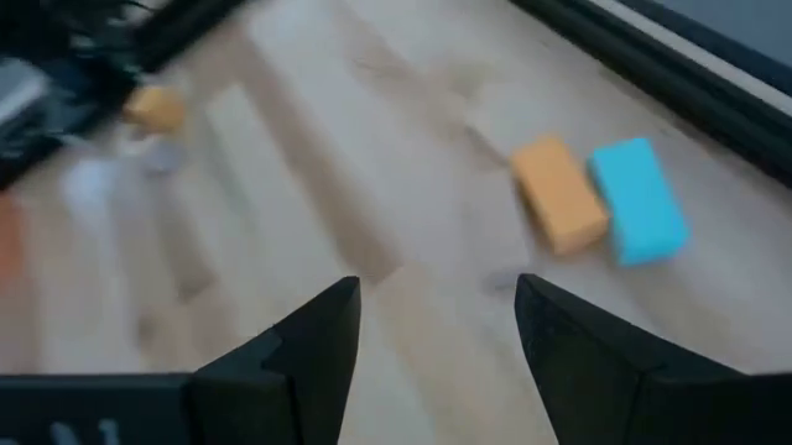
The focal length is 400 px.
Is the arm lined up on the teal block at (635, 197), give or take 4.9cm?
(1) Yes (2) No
2
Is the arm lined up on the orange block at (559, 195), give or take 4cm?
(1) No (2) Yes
1
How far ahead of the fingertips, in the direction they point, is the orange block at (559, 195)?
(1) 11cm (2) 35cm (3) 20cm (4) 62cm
1
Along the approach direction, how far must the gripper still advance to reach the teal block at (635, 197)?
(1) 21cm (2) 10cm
2
